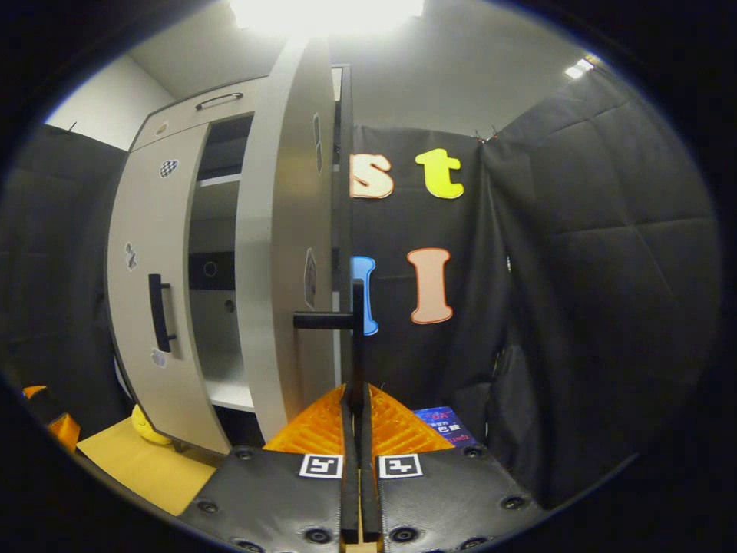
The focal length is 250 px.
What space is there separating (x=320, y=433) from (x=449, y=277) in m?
0.636

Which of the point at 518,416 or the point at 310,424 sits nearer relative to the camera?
the point at 310,424

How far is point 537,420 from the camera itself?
0.478 metres

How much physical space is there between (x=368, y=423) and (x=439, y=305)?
60.7 cm

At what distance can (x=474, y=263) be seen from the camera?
2.157ft

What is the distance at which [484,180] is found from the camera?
66.8 cm

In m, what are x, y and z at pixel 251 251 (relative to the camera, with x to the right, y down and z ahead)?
(-0.049, -0.012, 0.095)

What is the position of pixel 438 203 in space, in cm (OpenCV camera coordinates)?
(20.2, -23.7, 65.5)

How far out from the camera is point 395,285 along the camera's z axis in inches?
24.89

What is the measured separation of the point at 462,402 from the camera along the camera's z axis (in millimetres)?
626

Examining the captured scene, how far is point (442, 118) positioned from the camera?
67.5 centimetres

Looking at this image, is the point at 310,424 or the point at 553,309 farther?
the point at 553,309

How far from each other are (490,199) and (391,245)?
14.61 inches

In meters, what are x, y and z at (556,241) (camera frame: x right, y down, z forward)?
(0.474, -0.102, 0.480)

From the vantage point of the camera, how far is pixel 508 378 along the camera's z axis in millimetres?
590

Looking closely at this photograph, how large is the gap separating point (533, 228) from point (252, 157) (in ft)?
2.240

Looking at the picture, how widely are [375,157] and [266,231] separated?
2.092 ft

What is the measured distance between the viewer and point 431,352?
669 millimetres

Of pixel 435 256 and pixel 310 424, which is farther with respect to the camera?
pixel 435 256

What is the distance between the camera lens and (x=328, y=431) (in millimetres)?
80

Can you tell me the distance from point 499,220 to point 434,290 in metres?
0.321
